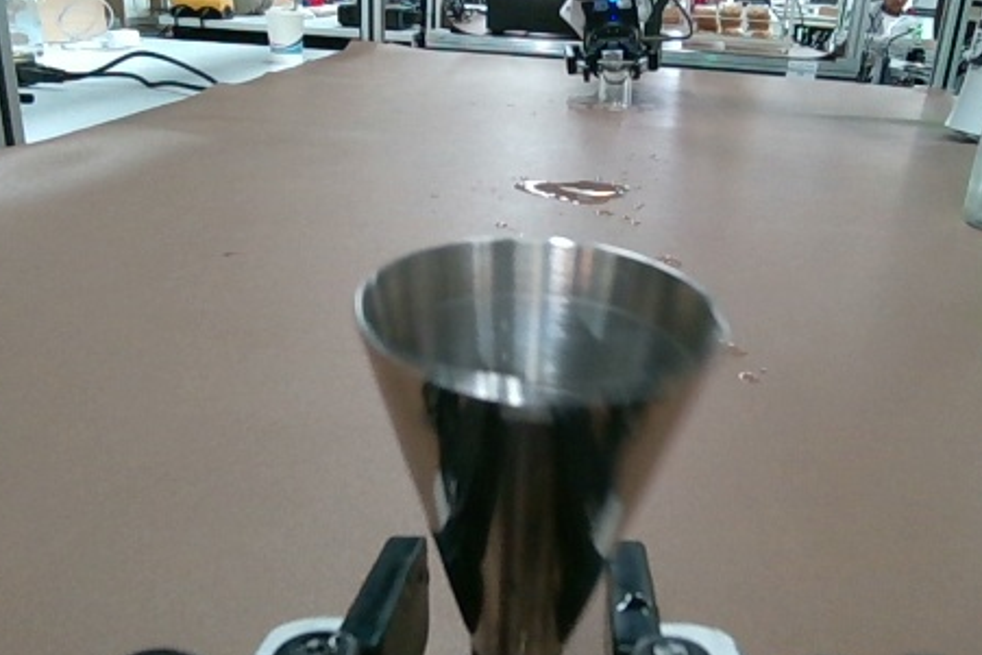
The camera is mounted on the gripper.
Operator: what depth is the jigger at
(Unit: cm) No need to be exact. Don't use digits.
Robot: thirteen centimetres
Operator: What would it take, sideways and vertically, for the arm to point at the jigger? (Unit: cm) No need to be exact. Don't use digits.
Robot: right by one centimetre / up by five centimetres
